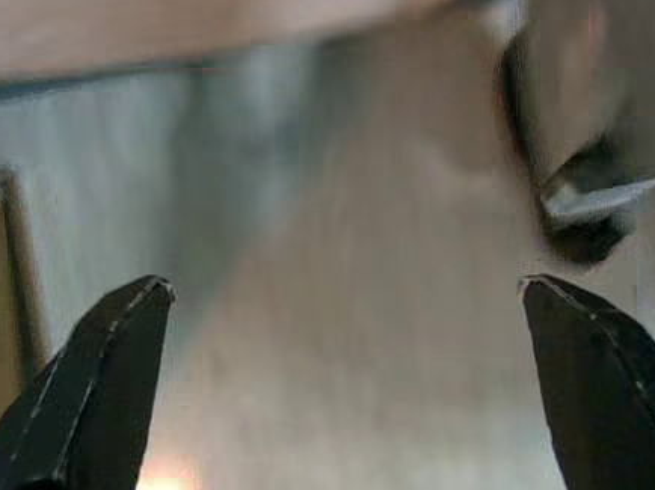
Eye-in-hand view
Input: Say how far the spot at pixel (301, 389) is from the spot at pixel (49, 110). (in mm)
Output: Estimated: 377 mm.
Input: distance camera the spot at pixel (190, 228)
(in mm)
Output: Close to 601 mm.
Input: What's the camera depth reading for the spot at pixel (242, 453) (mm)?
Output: Roughly 642 mm from the viewpoint.
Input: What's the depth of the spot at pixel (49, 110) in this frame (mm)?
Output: Estimated at 605 mm.
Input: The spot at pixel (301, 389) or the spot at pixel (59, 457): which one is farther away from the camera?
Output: The spot at pixel (301, 389) is further.
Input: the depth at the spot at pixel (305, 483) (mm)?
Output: Its depth is about 633 mm.
